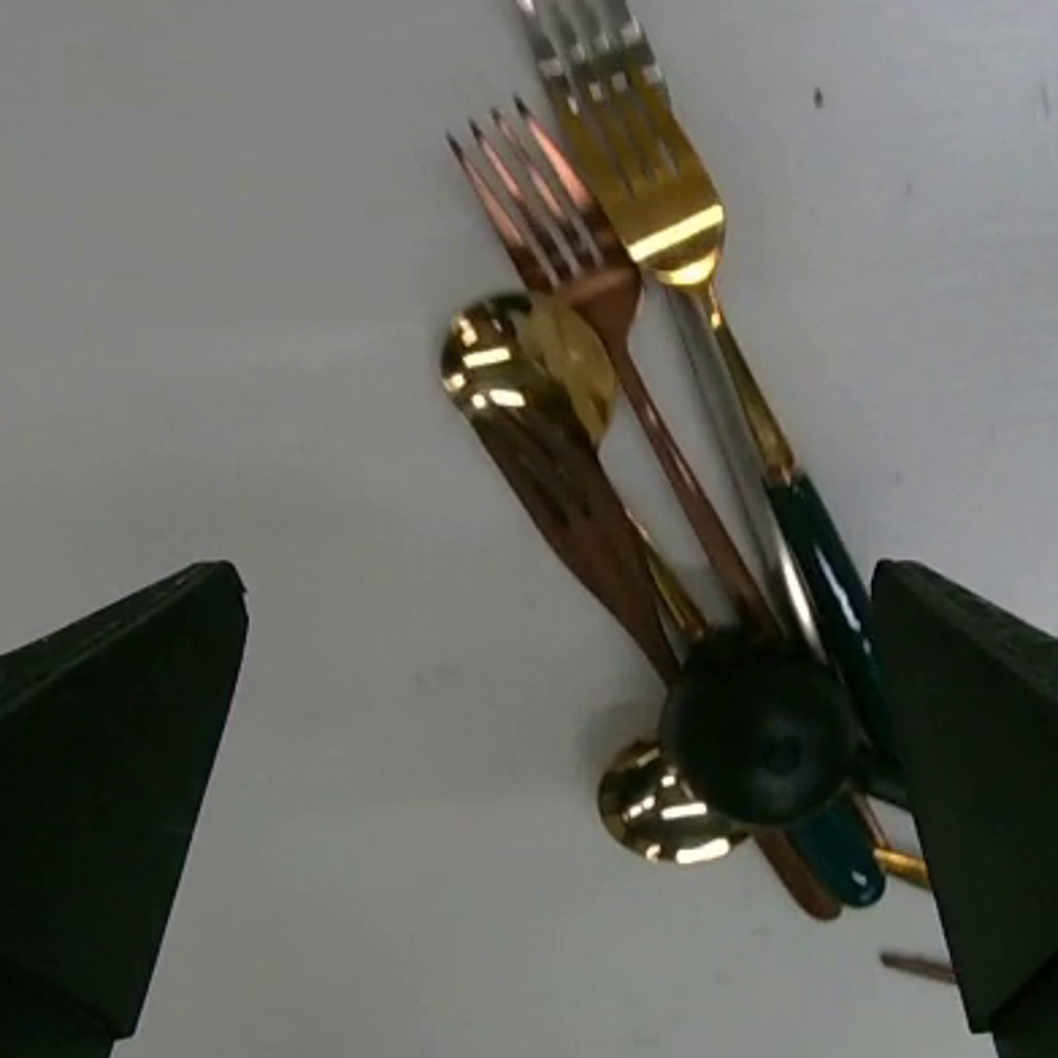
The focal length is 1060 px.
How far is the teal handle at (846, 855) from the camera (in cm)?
27.7
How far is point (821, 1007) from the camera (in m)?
0.300
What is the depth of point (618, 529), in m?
0.266
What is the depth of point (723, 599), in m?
0.274
